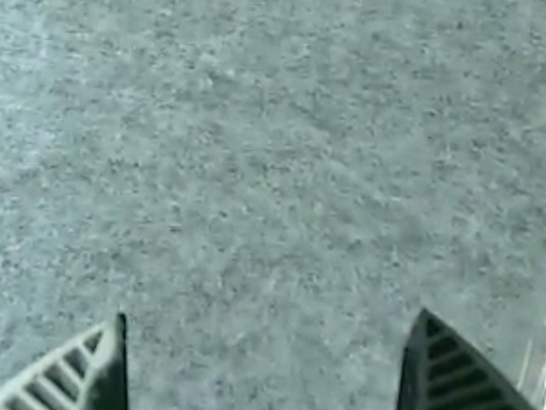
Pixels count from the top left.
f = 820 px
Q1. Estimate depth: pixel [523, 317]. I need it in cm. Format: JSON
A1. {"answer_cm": 22.2}

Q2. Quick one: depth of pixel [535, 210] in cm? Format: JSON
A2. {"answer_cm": 24.1}

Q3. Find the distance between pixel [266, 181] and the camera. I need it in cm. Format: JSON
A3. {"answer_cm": 23.4}

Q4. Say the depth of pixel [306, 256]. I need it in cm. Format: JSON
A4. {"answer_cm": 22.4}

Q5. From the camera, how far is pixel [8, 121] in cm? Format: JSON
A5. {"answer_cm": 23.4}

